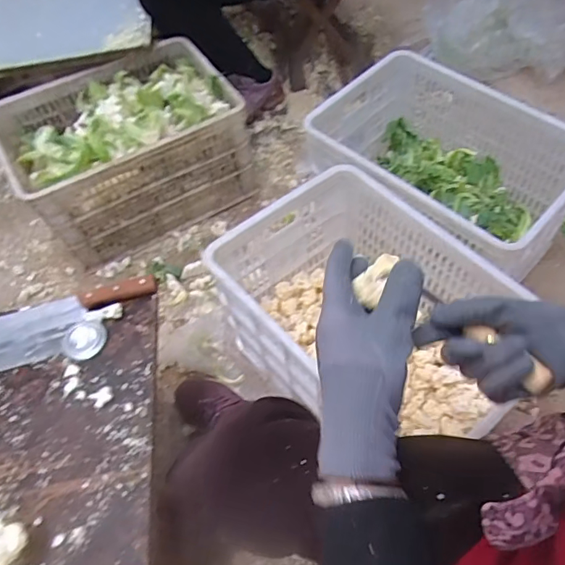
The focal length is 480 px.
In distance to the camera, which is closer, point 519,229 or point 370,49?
point 519,229

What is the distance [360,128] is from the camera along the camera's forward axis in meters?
1.226

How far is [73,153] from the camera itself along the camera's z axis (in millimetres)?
1213

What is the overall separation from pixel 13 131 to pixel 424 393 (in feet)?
3.985

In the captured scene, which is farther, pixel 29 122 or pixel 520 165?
pixel 29 122

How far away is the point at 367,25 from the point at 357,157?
1.239 meters

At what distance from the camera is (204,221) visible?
132.3 centimetres

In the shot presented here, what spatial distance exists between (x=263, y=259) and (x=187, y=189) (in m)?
0.389

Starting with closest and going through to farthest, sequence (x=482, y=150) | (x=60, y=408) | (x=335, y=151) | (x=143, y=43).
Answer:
(x=60, y=408), (x=335, y=151), (x=482, y=150), (x=143, y=43)

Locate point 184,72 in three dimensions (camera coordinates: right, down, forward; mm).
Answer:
(-242, -531, 1290)

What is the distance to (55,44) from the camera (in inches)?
55.40

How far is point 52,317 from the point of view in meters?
0.805

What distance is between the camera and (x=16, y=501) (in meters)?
0.641

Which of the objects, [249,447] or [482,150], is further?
[482,150]

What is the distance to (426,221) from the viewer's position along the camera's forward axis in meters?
0.851

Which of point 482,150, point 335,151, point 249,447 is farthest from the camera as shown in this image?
point 482,150

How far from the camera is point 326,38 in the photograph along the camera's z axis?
1702mm

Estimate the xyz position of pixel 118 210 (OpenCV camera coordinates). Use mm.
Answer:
(-380, -165, 1192)

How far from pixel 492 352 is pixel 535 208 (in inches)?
34.47

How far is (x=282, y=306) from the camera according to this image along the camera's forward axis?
103.4 cm

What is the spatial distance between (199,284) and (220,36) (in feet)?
2.499

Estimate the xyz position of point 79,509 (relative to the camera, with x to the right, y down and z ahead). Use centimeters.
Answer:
(-25.6, 29.3, 62.3)

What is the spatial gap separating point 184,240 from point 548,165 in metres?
0.909
